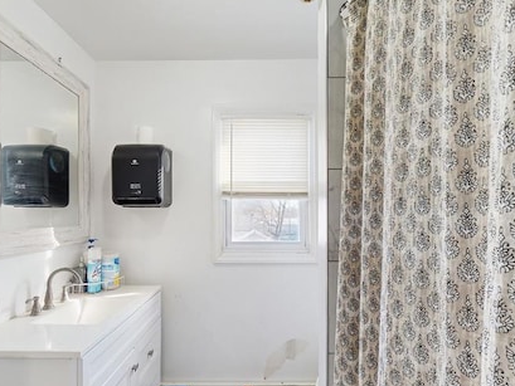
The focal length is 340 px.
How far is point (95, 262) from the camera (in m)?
2.057
